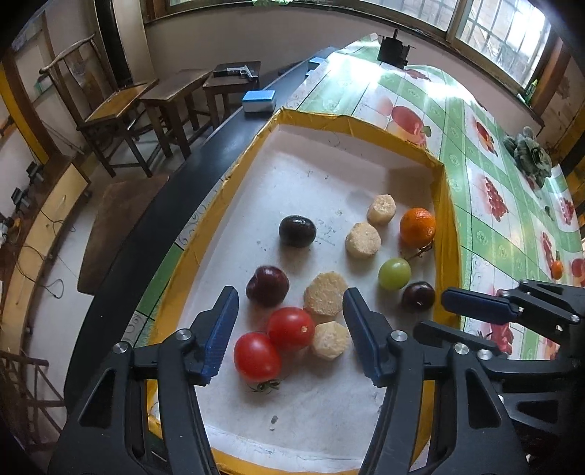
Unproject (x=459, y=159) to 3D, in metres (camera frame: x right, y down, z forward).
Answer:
(0.270, -0.127, 0.268)

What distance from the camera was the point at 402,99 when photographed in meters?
0.259

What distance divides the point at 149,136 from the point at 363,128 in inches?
67.53

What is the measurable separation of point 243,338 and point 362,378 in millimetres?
96

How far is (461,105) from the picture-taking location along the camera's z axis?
30.7 centimetres

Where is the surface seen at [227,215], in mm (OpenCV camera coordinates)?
(-50, -19, 177)

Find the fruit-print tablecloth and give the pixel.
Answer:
[471,120]

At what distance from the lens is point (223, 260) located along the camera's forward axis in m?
0.169

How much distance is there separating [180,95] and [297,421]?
4.000 ft

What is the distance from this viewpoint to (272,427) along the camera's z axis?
0.122 metres

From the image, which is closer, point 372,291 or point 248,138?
point 372,291

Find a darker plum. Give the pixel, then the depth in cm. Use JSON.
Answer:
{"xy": [297, 231], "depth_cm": 16.5}

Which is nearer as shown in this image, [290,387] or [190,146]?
[290,387]

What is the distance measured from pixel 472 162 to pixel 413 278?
0.914 ft

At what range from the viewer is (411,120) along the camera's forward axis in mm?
253

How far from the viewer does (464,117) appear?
0.988 ft

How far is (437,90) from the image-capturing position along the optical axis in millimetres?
286

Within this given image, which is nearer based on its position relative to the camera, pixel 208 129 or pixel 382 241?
pixel 382 241

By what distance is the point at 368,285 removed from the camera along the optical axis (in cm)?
17.2
